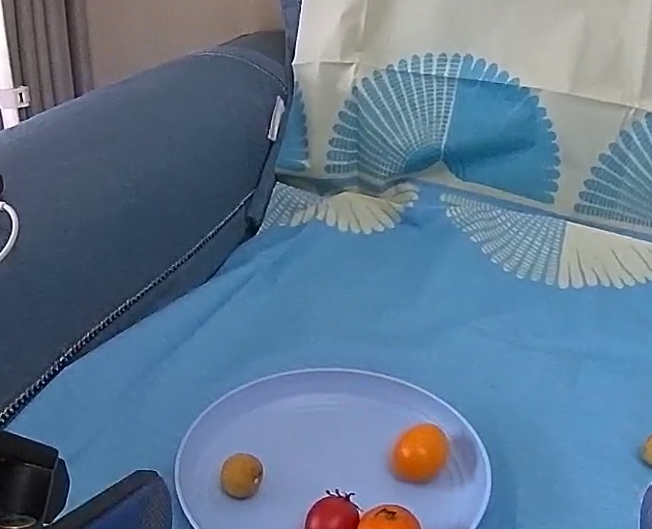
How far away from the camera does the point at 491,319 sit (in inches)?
24.23

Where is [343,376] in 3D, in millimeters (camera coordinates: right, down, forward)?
(12, 80, 516)

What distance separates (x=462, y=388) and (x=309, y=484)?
0.507ft

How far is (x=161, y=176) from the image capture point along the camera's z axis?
0.634 metres

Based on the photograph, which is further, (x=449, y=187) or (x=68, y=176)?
(x=449, y=187)

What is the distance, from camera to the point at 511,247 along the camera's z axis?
71.3 centimetres

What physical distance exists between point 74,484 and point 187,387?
0.407ft

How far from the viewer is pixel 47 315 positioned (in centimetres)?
49.7

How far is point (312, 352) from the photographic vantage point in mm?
575

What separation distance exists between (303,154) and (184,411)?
39.5 cm

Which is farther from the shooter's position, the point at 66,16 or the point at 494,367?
the point at 66,16

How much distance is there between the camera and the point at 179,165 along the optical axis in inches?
25.94

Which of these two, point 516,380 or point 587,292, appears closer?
point 516,380

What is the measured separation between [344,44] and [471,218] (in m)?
0.237

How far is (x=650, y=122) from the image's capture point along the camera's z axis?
69.2cm

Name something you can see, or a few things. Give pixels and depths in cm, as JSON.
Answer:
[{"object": "patterned cloth", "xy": [609, 31], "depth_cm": 68.7}, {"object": "pale blue plate", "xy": [310, 418], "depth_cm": 49.8}]

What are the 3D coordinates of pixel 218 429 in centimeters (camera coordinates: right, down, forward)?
(-7.3, 10.9, 47.5)

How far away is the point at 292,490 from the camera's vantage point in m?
0.440
